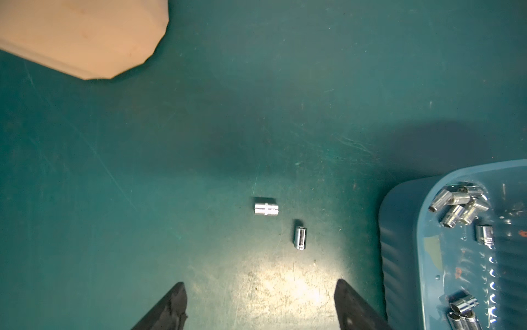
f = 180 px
From the camera's perspective, if the gripper moves sideways to knock the peach flowerpot at [82, 36] aside, is the gripper side farthest from the peach flowerpot at [82, 36] its right or left?
[a] left
[b] right
[b]
Turn this picture through a full turn: is the peach flowerpot at [82, 36] then on the left or right of it?
[a] left
[b] right
[a]
To put the box at [421, 242] dead centre, is aiming the camera a bit more to the right the correct fix?
[a] no
[b] yes
[b]
If a pan meant to centre the box at [421, 242] went the right way but far too far, which edge of the view would the box at [421, 242] drift toward, right or left?
[a] left
[b] right
[a]
